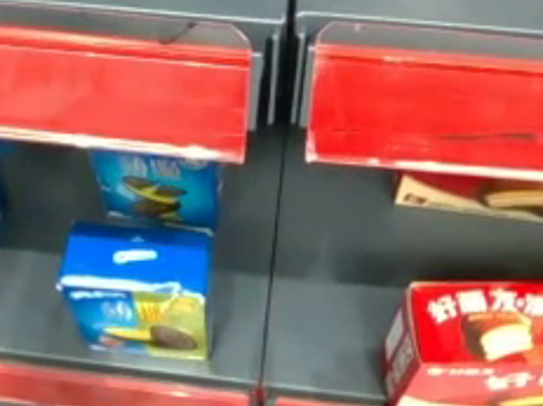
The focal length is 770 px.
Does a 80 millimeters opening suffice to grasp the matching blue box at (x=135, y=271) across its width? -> No.
